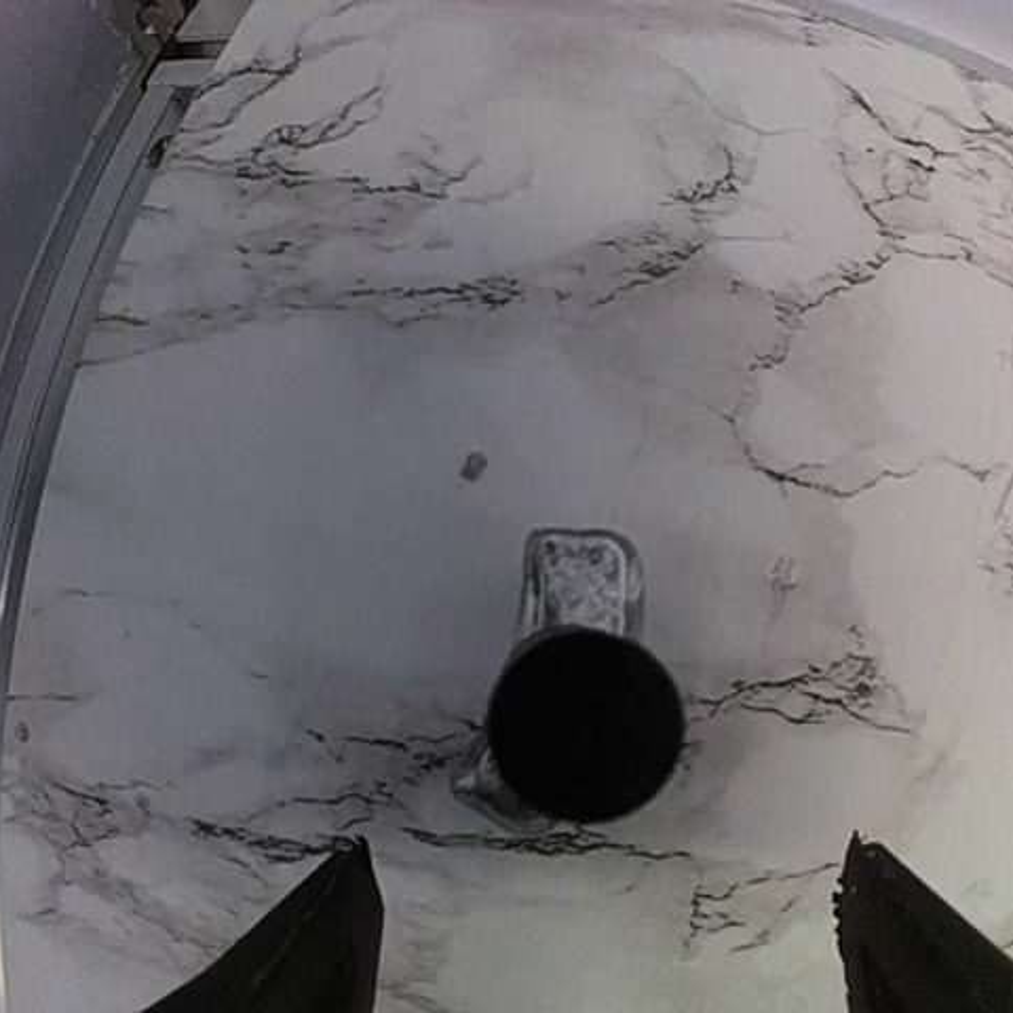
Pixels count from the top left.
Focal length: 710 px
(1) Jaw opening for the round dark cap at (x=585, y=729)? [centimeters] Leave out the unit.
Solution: 1.4
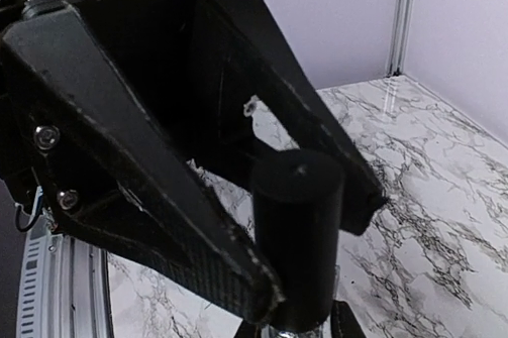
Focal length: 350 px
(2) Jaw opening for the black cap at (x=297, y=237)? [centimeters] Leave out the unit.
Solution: 1.3
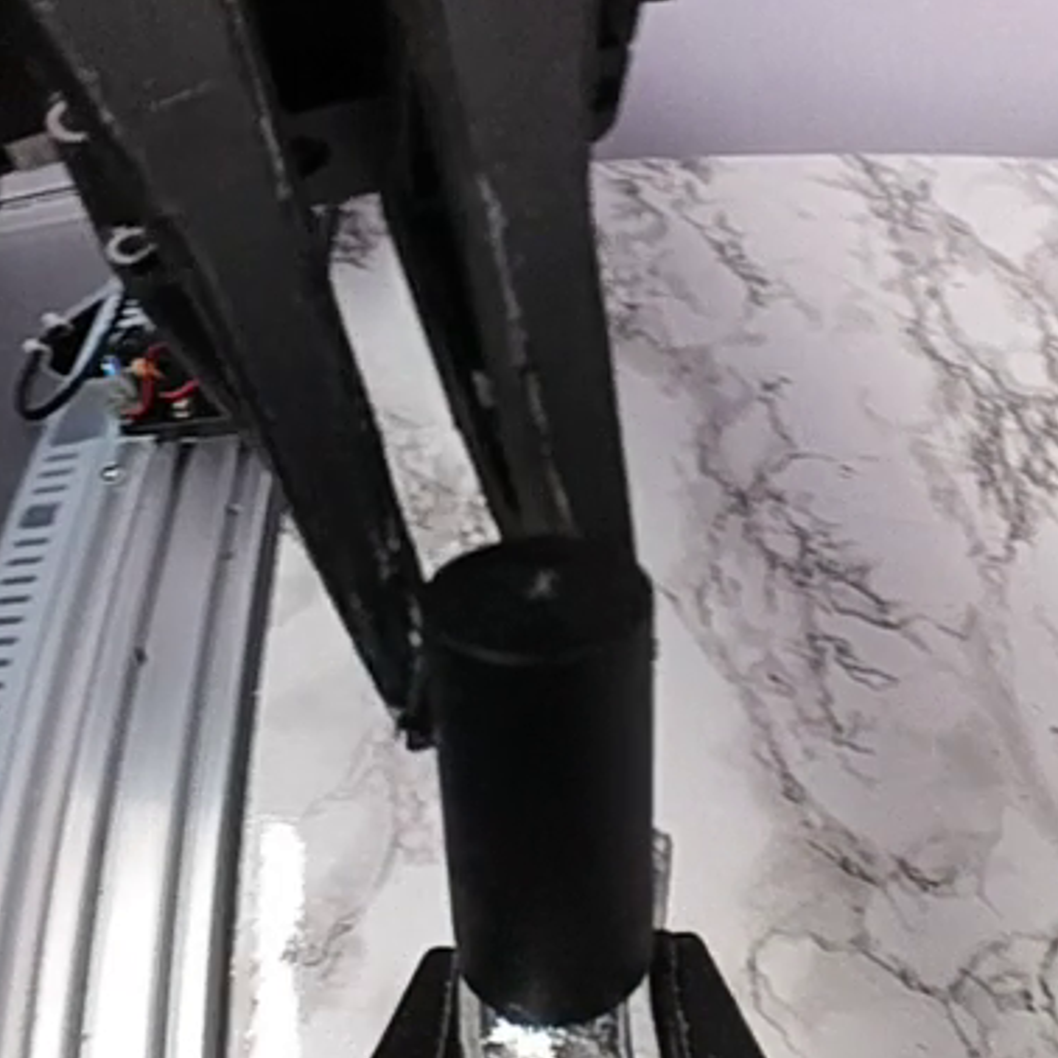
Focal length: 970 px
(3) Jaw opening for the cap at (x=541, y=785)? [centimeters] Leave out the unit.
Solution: 1.5
